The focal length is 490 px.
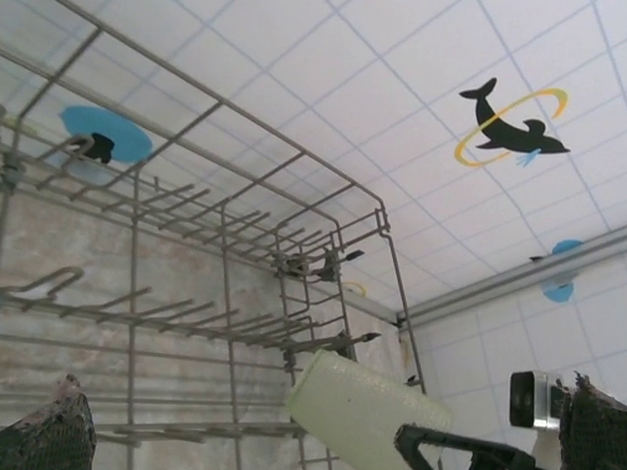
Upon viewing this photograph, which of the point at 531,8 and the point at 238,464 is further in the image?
the point at 238,464

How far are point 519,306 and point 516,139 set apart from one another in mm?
369

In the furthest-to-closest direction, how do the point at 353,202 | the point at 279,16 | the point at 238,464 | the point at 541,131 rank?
the point at 353,202 > the point at 541,131 > the point at 238,464 > the point at 279,16

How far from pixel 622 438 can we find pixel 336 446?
0.308 meters

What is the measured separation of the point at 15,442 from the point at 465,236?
698 millimetres

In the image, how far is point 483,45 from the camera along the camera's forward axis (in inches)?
17.20

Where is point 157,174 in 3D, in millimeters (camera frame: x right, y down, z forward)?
(-171, -66, 538)

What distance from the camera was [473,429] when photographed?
78.7 cm

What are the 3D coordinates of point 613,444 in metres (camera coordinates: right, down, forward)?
(0.049, 0.034, 0.076)

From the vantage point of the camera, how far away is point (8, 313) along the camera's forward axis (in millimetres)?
369

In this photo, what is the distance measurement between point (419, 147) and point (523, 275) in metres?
0.384

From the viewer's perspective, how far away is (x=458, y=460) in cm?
78.0

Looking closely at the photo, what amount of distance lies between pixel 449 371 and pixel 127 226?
611mm

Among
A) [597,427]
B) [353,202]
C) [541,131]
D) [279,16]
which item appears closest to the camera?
[597,427]

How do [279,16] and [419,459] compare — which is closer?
[419,459]

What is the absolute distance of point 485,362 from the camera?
815mm

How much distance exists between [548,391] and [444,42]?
299 mm

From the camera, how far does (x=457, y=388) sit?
0.830m

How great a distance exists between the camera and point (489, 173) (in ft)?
1.943

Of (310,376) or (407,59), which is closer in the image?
(310,376)

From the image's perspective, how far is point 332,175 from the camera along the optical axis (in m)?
0.571

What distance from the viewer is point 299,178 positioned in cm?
56.9

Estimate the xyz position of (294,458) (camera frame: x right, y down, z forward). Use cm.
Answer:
(-2.2, 25.0, 53.8)
